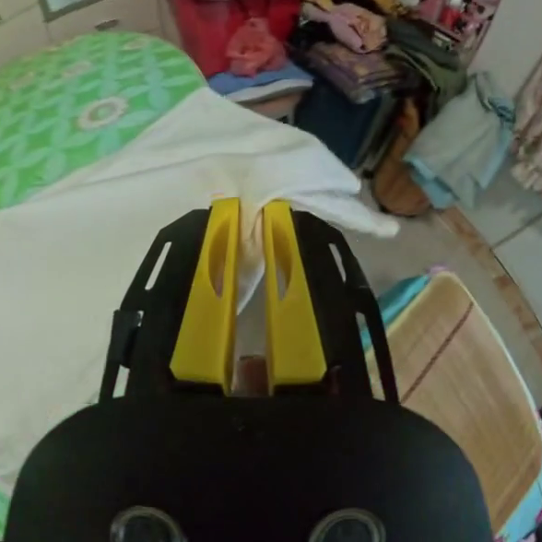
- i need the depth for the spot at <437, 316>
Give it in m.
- ~0.534 metres
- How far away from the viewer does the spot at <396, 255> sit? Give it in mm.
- ~1186 millimetres
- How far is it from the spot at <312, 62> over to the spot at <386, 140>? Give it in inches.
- ~21.2 inches
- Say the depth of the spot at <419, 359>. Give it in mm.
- ~500 millimetres
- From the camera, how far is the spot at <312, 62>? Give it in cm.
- ~83.3 centimetres
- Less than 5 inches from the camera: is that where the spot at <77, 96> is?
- No
